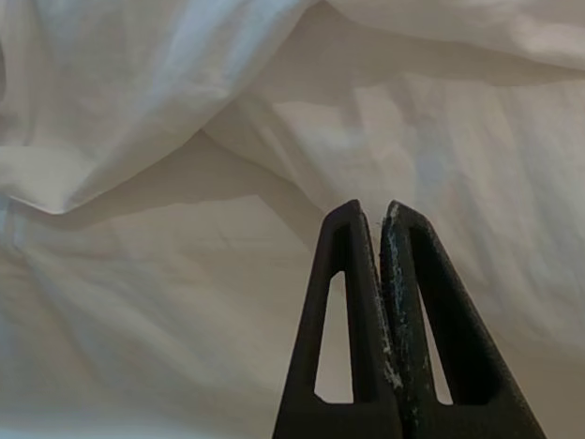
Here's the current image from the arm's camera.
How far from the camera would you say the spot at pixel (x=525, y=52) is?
24.2 cm.
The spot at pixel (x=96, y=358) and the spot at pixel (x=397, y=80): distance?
29.7 cm.
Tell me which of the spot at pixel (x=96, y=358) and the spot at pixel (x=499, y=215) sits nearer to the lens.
The spot at pixel (x=499, y=215).
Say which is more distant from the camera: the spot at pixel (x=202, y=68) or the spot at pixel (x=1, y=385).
The spot at pixel (x=1, y=385).
